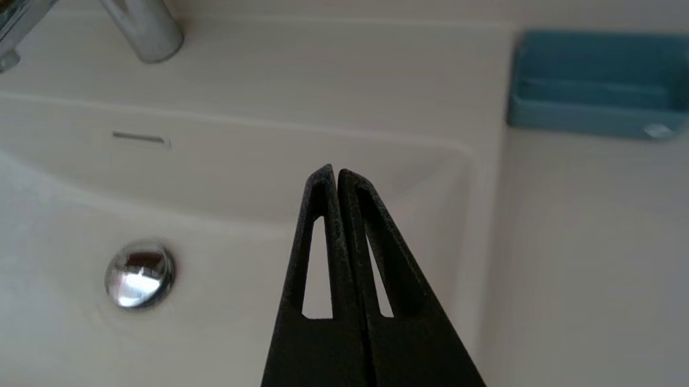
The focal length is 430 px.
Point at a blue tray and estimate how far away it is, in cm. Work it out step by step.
Pixel: (601, 86)
Opposite edges: (601, 135), (607, 32)
Span in pixels = √((607 − 601)² + (135 − 32)²) = 103 px
Actual span ≈ 7.4 cm
Depth = focal length × actual span ÷ span in pixels = 430 × 7.4 ÷ 103 = 30.9 cm
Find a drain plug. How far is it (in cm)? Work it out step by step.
Pixel: (138, 275)
Opposite edges: (109, 295), (171, 253)
Span in pixels = √((171 − 109)² + (295 − 253)²) = 75 px
Actual span ≈ 7.0 cm
Depth = focal length × actual span ÷ span in pixels = 430 × 7.0 ÷ 75 = 40.1 cm
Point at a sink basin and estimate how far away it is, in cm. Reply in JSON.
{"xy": [11, 334], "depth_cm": 42.6}
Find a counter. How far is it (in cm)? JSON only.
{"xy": [616, 281], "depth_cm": 28.9}
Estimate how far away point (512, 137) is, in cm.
35.4
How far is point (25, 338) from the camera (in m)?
0.421
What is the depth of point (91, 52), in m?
0.424
